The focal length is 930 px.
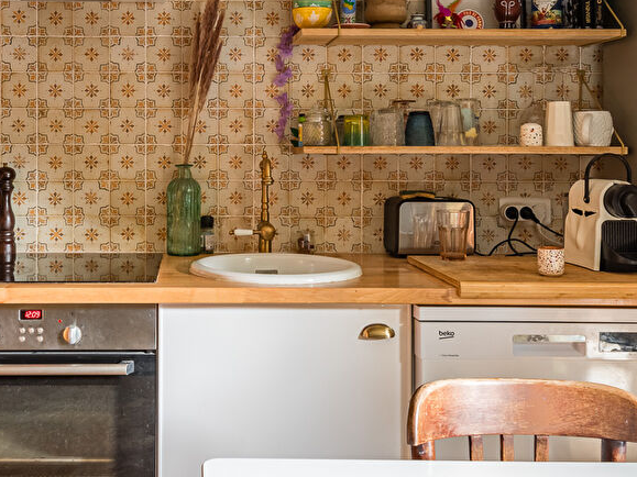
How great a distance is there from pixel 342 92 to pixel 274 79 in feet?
0.78

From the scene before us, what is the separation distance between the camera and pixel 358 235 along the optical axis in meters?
3.24

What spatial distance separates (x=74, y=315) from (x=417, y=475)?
1.38 m

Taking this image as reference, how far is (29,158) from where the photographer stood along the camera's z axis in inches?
121

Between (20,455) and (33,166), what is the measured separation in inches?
40.0

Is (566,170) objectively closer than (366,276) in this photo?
No

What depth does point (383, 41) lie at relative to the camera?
3.13 metres

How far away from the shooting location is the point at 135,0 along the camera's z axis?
10.0ft

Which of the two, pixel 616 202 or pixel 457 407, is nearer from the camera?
pixel 457 407

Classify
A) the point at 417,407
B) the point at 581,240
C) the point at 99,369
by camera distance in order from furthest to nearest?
the point at 581,240
the point at 99,369
the point at 417,407

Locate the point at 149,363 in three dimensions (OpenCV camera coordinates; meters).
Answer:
(-0.46, 0.33, 2.51)

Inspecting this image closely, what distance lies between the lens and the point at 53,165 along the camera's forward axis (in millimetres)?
3086

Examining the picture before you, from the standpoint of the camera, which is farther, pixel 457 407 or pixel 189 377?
pixel 189 377

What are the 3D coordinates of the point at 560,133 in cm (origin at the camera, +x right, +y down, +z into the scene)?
(77, -35, 310)

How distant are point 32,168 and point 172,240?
0.55 m

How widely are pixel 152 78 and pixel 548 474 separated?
6.89 ft

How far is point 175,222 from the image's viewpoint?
3.05m

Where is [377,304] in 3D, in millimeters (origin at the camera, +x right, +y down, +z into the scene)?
(152, 172, 2583)

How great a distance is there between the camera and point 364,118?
3.09m

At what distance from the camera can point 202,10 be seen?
309 cm

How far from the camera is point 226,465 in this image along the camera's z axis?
1362 millimetres

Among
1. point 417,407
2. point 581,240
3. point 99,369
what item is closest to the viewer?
point 417,407

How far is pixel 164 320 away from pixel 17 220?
891 mm
